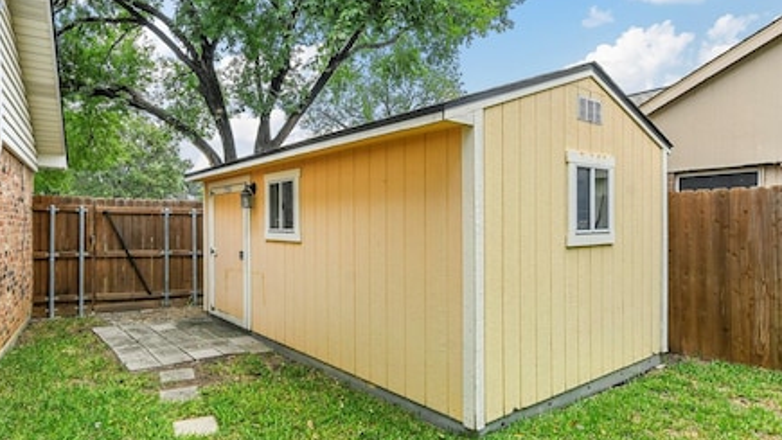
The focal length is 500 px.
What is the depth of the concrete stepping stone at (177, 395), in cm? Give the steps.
Endpoints: (159, 397), (199, 392)
Physical span ~ 36.9 cm
Span in pixels = sqrt((199 - 159)**2 + (397 - 392)**2) = 40 px
Depth = focal length * physical span / span in pixels = 500 * 36.9 / 40 = 461.2 cm
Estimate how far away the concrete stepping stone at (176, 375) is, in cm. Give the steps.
Endpoints: (158, 377), (195, 373)
Physical span ~ 37.2 cm
Span in pixels = sqrt((195 - 158)**2 + (377 - 373)**2) = 37 px
Depth = focal length * physical span / span in pixels = 500 * 37.2 / 37 = 502.7 cm
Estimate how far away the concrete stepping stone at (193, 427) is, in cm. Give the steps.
Endpoints: (173, 431), (218, 424)
Physical span ~ 34.5 cm
Span in pixels = sqrt((218 - 173)**2 + (431 - 424)**2) = 46 px
Depth = focal length * physical span / span in pixels = 500 * 34.5 / 46 = 375.0 cm
